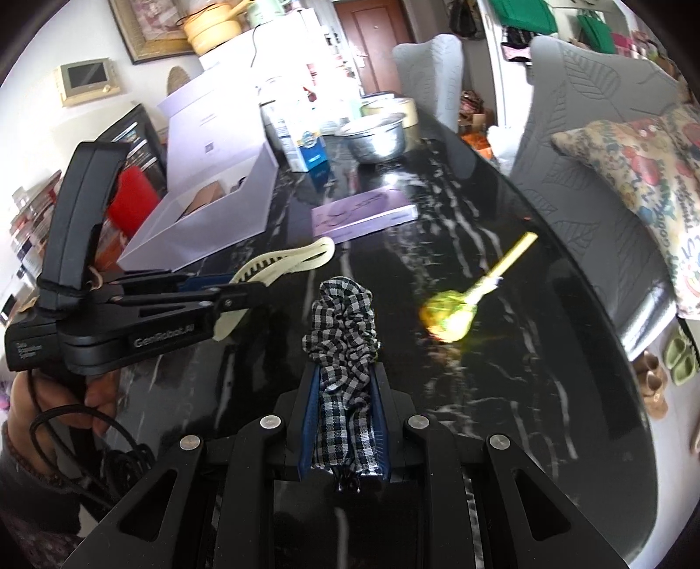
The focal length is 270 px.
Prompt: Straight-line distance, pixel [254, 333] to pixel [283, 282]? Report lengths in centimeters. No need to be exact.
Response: 5 cm

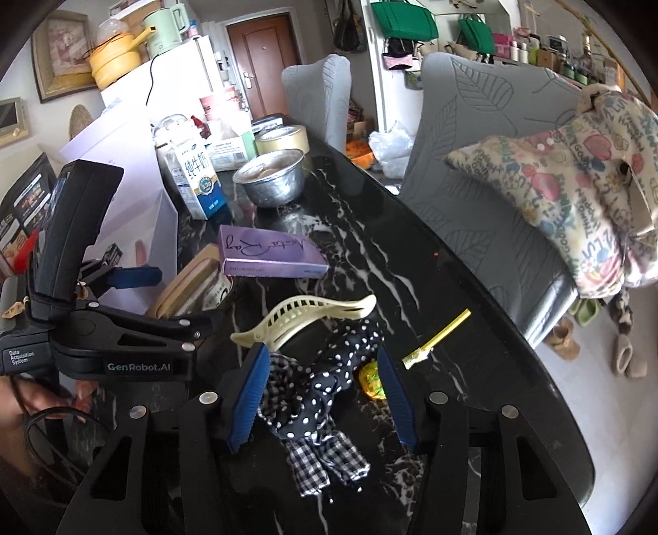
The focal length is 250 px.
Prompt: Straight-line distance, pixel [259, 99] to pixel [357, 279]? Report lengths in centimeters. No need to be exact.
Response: 394 cm

